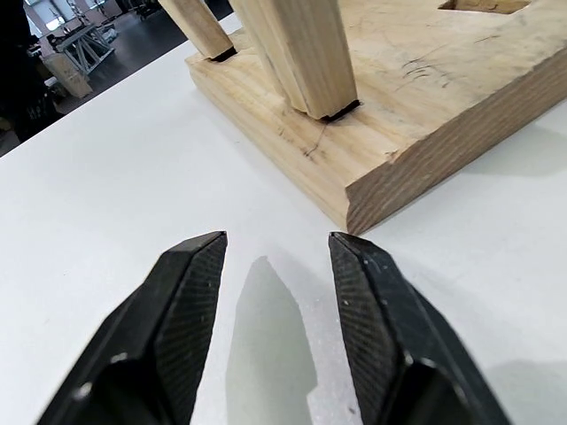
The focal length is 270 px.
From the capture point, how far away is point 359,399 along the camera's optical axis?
0.236ft

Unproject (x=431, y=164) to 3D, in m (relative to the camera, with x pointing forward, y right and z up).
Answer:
(0.099, 0.054, 0.023)

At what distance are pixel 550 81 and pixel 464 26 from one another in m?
0.045

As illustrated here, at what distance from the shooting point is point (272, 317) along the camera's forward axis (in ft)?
0.308

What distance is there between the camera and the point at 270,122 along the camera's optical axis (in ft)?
0.409

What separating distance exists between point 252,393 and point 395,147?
90 millimetres

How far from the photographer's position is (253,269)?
0.109 metres

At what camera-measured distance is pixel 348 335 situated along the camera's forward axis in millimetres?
77

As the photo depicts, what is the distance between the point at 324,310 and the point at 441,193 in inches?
2.55

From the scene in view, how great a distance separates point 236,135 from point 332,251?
0.400ft

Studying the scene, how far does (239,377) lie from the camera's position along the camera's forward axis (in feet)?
0.277

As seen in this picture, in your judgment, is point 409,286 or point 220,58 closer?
point 409,286

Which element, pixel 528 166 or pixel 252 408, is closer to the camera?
pixel 252 408

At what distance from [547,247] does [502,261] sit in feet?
0.044

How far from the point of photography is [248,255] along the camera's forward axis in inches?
4.51

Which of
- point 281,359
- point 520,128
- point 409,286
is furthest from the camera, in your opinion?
point 520,128

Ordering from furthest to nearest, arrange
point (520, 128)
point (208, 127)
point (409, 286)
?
point (208, 127) → point (520, 128) → point (409, 286)

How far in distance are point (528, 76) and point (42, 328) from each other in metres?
0.224

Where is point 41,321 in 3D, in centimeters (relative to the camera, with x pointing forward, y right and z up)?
(12.8, -11.6, -4.6)

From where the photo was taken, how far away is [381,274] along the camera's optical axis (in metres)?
0.065

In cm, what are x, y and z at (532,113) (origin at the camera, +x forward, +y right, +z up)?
(10.9, 10.2, 4.6)

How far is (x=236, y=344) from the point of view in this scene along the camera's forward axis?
0.092m
